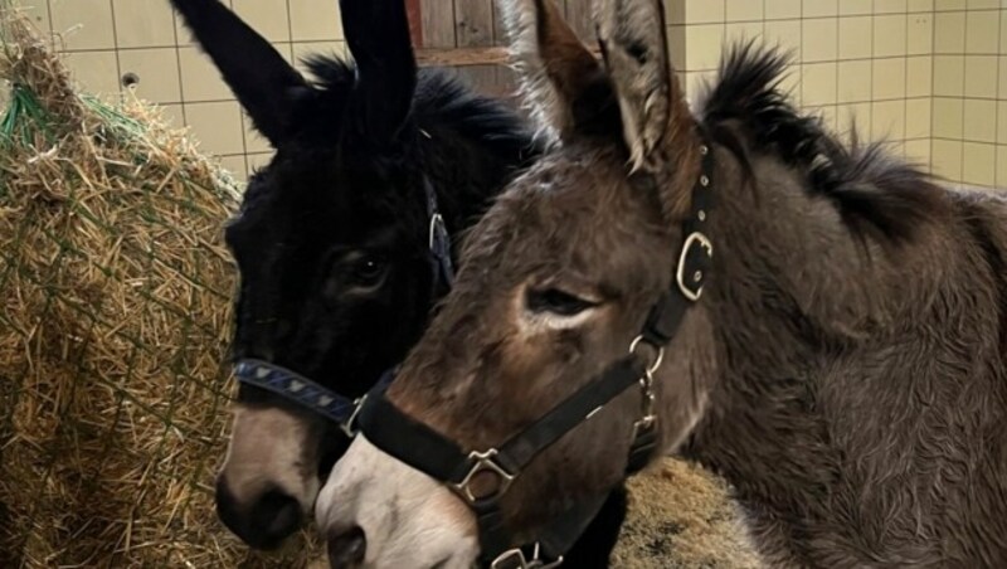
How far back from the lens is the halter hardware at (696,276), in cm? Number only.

151.3

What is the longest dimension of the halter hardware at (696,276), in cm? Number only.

5.7

